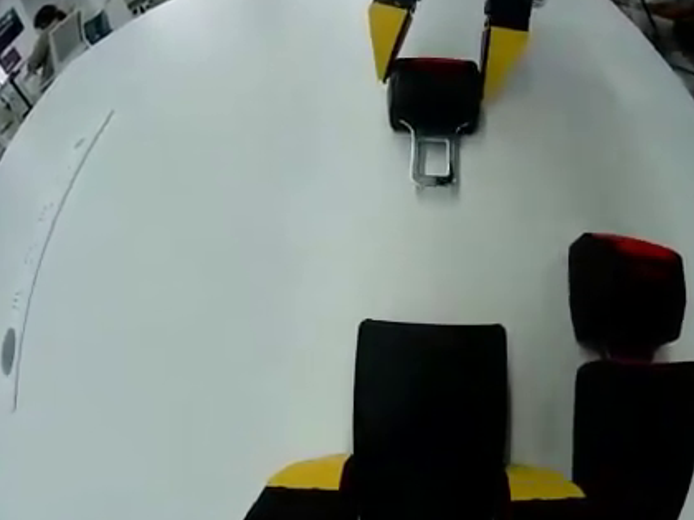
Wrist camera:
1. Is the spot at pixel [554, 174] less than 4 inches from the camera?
no
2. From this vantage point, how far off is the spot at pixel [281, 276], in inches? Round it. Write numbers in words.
six inches
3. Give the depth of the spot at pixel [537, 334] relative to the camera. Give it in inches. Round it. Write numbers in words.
five inches
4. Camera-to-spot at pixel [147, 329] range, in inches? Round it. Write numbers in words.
seven inches
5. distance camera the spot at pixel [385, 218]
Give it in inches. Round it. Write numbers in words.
six inches
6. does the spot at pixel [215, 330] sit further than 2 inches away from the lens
yes
